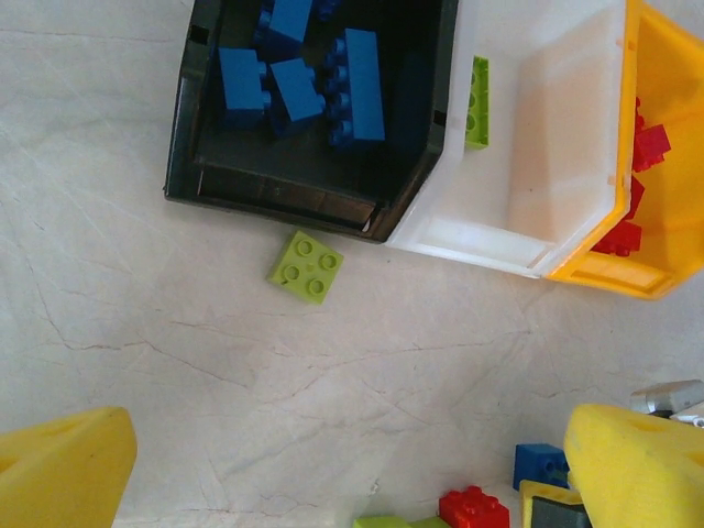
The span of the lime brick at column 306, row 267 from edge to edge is 3.3 cm.
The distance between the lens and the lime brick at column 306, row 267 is 24.1 cm.
